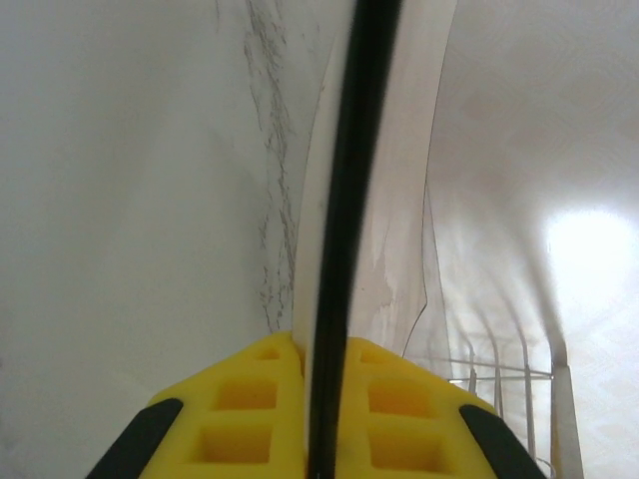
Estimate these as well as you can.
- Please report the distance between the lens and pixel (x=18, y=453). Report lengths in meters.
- 0.071 m.
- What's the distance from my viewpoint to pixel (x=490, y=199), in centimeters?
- 34.2 cm.
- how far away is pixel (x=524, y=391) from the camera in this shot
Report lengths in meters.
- 0.416 m.
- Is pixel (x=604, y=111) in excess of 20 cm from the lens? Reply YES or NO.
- YES.
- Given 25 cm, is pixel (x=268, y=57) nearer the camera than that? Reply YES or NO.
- YES.
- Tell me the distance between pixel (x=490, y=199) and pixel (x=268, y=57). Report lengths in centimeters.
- 26.4 cm.
